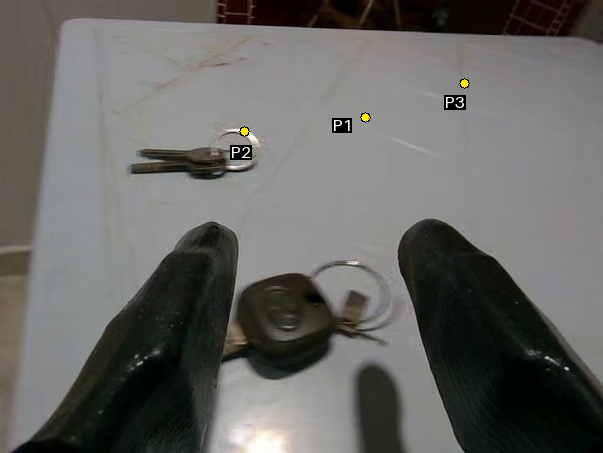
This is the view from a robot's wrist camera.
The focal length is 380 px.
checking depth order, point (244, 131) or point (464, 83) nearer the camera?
Point (244, 131).
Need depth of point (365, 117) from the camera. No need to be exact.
281 mm.
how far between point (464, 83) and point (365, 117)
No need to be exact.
155 mm.
